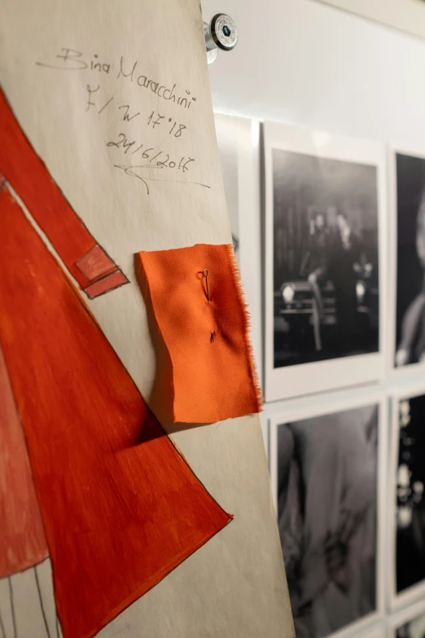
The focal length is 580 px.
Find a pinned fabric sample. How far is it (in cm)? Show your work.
Pixel: (201, 332)
Endpoints: (183, 248), (221, 420)
Apparent size = sqrt((221 - 183)**2 + (420 - 248)**2) = 176 px
Actual size ~ 7.0 cm
Distance = focal length * actual size / apparent size = 580 * 7.0 / 176 = 23.1 cm
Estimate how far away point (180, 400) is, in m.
0.223
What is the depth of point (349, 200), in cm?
33.0
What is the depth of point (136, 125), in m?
0.222
